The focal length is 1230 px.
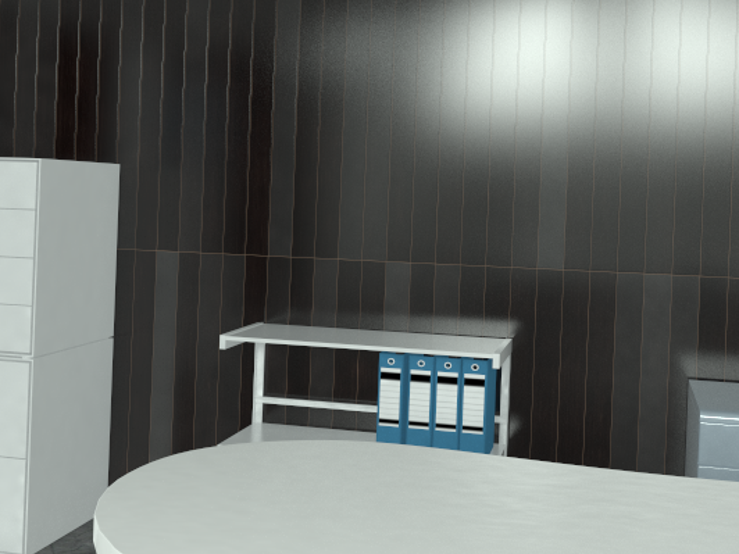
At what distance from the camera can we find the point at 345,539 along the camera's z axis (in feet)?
4.26

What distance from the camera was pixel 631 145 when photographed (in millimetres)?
3725

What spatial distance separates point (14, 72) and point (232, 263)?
1.02m

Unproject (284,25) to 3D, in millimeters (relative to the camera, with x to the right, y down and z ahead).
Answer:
(-273, -808, 3916)

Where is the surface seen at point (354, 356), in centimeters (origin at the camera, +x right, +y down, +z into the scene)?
(-5, 25, 393)

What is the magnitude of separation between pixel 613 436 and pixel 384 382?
735 mm

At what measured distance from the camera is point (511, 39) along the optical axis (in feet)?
12.4

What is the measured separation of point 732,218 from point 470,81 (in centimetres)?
86

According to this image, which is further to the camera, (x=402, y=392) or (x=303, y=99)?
(x=303, y=99)

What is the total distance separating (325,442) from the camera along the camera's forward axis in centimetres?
178

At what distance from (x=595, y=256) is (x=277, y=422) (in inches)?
44.5

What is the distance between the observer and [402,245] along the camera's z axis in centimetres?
387

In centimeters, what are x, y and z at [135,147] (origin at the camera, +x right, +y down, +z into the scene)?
(-78, -43, 403)

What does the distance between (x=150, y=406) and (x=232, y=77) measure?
112 centimetres

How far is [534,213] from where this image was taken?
3.79 metres

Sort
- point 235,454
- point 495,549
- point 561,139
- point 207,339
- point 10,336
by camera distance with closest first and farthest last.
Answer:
point 495,549 → point 235,454 → point 10,336 → point 561,139 → point 207,339

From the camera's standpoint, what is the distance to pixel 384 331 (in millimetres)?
3889

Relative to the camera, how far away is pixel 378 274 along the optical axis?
12.8 ft

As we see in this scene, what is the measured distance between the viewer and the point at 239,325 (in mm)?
3998

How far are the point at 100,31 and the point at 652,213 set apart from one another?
1.87 meters

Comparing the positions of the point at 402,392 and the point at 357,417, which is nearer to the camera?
the point at 402,392

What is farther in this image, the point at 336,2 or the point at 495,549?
the point at 336,2

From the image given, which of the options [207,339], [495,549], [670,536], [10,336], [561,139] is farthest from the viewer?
[207,339]
